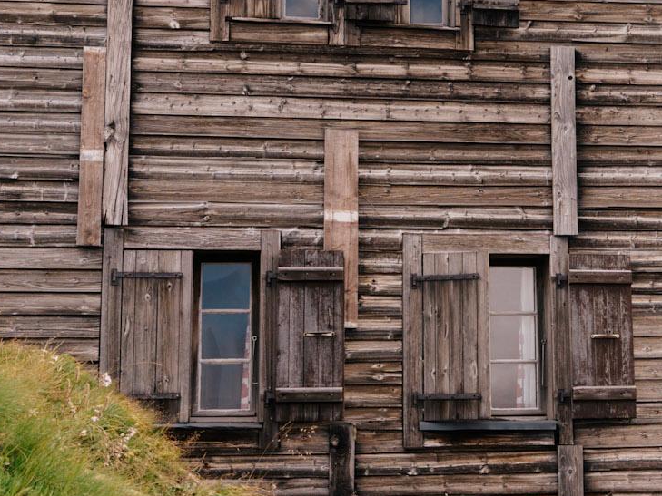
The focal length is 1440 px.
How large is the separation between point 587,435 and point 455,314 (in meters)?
1.62

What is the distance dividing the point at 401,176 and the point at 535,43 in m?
1.78

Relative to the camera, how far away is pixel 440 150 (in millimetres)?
13045

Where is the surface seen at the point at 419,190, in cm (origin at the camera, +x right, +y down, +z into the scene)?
(80, -51, 1297)

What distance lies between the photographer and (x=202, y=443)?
1260cm

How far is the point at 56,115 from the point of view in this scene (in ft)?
42.4

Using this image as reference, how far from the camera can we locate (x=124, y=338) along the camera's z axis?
12.5 meters

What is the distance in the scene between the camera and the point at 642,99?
43.2ft

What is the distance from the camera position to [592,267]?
1288 cm

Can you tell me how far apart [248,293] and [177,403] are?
118 centimetres

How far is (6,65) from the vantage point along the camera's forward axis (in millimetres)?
12997

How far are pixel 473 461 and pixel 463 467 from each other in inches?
3.9

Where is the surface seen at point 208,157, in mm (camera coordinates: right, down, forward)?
(-1066, -809, 12948)

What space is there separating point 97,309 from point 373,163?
8.76 feet

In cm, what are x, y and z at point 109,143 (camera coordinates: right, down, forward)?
(-189, -92, 1280)

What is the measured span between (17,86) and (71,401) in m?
3.95

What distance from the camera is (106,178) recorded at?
12.8m

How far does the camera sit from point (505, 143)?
42.9ft
